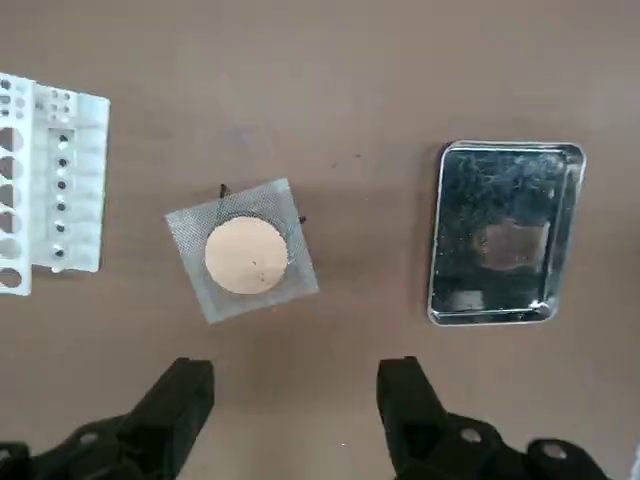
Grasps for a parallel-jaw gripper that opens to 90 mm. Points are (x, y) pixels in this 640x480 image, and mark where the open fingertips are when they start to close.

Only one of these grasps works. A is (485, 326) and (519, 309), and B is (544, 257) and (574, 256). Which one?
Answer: B

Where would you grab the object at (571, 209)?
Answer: [[547, 259], [569, 261]]

